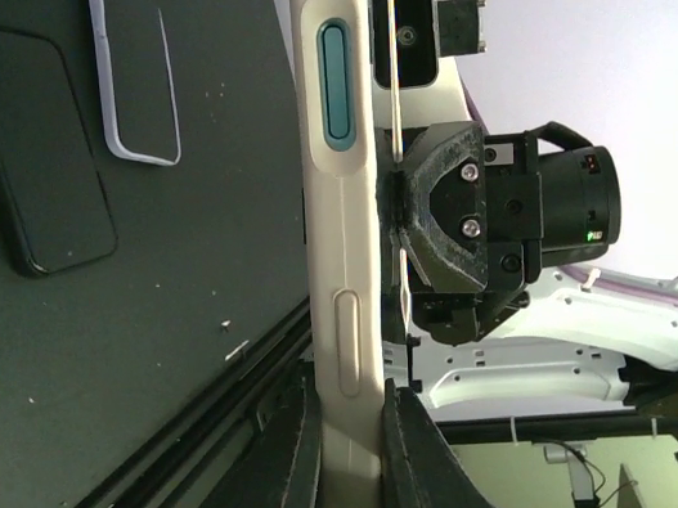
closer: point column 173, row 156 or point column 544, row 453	point column 173, row 156
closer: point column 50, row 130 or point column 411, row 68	point column 411, row 68
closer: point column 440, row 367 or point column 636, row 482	point column 440, row 367
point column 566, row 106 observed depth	70 cm
